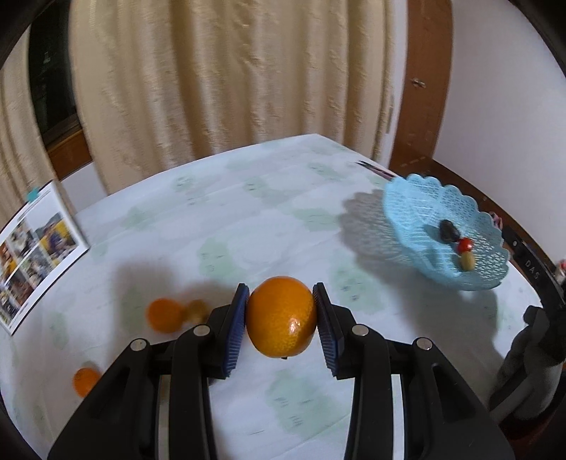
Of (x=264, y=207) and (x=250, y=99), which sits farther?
(x=250, y=99)

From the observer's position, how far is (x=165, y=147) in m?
0.488

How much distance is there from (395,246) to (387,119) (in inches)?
34.58

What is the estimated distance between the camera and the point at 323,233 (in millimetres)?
289

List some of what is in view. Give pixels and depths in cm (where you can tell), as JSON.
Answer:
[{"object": "smaller orange fruit", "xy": [163, 314], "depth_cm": 17.6}, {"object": "photo collage board", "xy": [34, 257]}, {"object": "worktop", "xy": [248, 212], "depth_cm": 32.2}, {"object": "blurred yellowish fruit", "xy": [196, 310], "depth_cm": 19.0}, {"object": "large round orange fruit", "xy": [281, 317], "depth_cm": 9.4}]

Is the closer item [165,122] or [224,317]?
[224,317]

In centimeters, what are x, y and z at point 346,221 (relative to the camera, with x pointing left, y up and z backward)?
(-9.4, 1.7, -30.5)

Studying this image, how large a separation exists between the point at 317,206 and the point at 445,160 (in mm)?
2422

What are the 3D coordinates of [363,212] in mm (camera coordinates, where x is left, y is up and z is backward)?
(-128, 32, -318)

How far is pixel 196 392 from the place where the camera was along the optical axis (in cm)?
4.8

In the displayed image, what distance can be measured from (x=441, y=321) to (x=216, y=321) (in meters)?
0.239

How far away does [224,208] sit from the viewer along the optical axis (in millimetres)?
331

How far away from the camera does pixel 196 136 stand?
0.593 metres

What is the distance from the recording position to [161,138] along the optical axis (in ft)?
1.544

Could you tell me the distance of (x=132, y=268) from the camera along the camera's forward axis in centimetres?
24.8

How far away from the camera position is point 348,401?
140 millimetres

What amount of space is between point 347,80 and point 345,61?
12.0cm

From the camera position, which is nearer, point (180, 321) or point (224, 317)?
point (224, 317)
